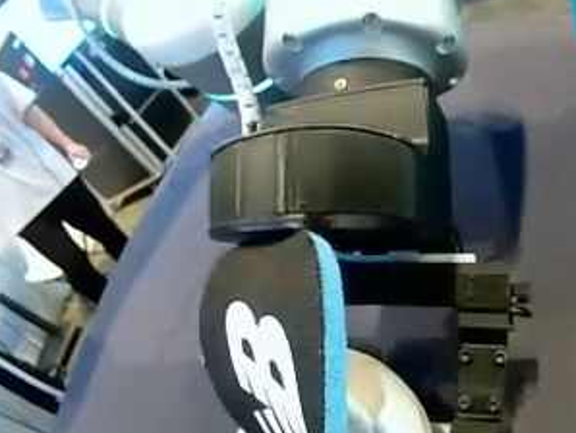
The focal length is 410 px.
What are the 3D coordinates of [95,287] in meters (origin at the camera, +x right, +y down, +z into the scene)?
(-0.935, 0.291, 1.799)

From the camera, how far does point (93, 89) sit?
248.9 centimetres

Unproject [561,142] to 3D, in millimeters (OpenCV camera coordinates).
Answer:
(212, -73, 271)

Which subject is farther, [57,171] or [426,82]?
[57,171]

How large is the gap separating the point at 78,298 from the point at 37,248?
3.850 ft

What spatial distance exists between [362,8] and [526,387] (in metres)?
0.194

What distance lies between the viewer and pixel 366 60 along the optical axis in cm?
15.7

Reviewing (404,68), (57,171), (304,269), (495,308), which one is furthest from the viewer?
(57,171)

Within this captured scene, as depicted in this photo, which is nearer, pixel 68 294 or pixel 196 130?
pixel 196 130

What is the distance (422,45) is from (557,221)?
157 mm

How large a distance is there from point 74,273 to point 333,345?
1.941 meters

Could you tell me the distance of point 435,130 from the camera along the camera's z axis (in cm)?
14.3

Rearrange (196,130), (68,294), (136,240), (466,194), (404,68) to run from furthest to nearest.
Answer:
(68,294)
(196,130)
(136,240)
(466,194)
(404,68)

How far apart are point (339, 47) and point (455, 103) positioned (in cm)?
26.8

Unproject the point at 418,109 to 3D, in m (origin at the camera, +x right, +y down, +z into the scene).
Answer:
(0.045, -0.041, 0.139)

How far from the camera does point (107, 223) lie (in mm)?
1821

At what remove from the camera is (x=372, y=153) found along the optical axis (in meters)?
0.106

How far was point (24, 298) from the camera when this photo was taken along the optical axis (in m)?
2.435

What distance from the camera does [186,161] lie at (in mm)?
663

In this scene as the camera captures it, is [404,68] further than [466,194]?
No

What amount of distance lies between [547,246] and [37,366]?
3029 millimetres

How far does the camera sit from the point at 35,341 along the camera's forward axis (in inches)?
95.87

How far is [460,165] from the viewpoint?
311 millimetres
